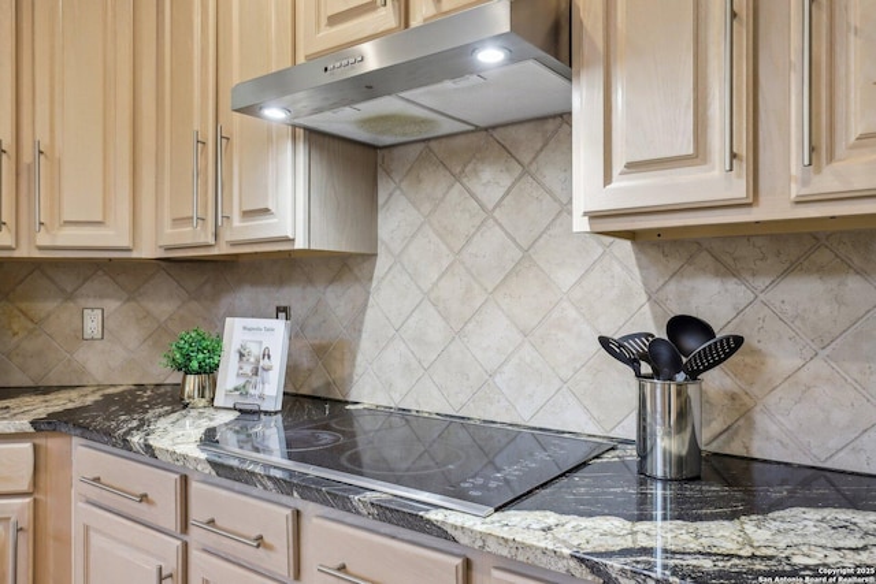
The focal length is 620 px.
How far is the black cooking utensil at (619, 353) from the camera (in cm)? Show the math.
Edges: (598, 336), (641, 370)
Real span ≈ 11.2 cm
Span in pixels = √((641 - 598)² + (370 - 336)²) = 55 px
Depth = focal length × real span / span in pixels = 620 × 11.2 / 55 = 126.3 cm
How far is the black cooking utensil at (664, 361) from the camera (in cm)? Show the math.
Edges: (664, 338), (664, 380)
Real span ≈ 8.1 cm
Span in pixels = 380 - 338 = 42 px
Depth = focal length × real span / span in pixels = 620 × 8.1 / 42 = 119.6 cm
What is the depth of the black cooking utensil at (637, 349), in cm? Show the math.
Edges: (617, 338), (654, 338)
Real span ≈ 7.9 cm
Span in pixels = 654 - 617 = 37 px
Depth = focal length × real span / span in pixels = 620 × 7.9 / 37 = 132.4 cm
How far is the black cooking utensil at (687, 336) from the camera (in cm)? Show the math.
Edges: (674, 346), (707, 322)
Real span ≈ 8.7 cm
Span in pixels = √((707 - 674)² + (346 - 322)²) = 41 px
Depth = focal length × real span / span in pixels = 620 × 8.7 / 41 = 131.6 cm
